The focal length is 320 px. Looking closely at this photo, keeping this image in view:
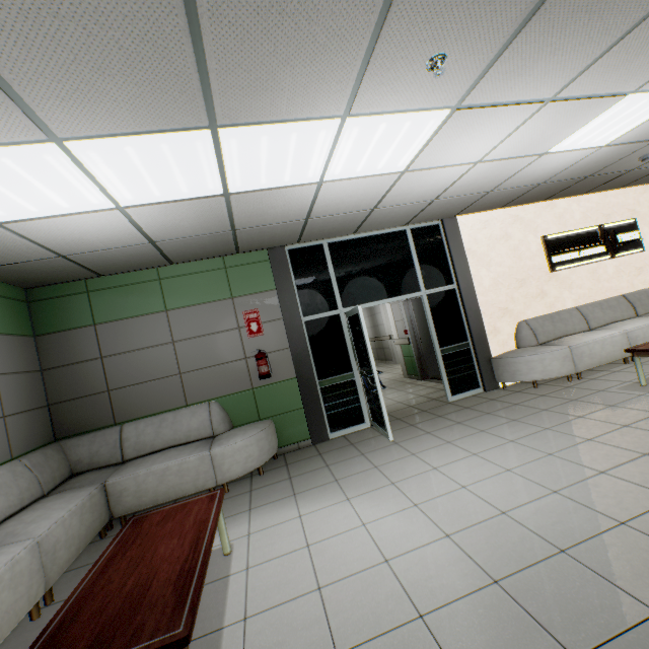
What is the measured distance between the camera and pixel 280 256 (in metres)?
5.41

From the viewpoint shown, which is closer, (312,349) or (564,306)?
(312,349)

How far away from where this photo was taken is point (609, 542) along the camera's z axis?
6.64 feet

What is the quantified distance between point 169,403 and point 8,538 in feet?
7.50

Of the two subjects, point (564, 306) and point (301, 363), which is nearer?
point (301, 363)

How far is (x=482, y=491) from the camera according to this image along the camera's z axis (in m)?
2.88

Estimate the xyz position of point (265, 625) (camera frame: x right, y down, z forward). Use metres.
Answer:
(-0.37, 1.86, 2.01)

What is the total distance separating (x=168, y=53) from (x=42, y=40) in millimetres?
542

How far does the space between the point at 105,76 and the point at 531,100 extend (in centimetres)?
336

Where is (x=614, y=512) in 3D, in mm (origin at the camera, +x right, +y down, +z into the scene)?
(2016, 1310, 2260)

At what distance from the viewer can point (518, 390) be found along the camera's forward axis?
5531 millimetres

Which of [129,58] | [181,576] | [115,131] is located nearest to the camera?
[129,58]

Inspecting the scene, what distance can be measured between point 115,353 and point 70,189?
2.86 metres

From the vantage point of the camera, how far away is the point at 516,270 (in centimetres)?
631

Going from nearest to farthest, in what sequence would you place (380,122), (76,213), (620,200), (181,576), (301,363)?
(181,576) → (380,122) → (76,213) → (301,363) → (620,200)

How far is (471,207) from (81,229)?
18.8 feet

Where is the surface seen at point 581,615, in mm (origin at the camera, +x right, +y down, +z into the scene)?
(1289, 1457, 1627)

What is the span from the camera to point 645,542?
6.44 ft

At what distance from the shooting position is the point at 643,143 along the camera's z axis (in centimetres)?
462

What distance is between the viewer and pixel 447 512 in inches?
106

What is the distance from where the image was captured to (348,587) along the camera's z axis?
215cm

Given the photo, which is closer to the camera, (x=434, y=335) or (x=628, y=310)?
(x=434, y=335)

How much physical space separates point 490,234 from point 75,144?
6373 mm
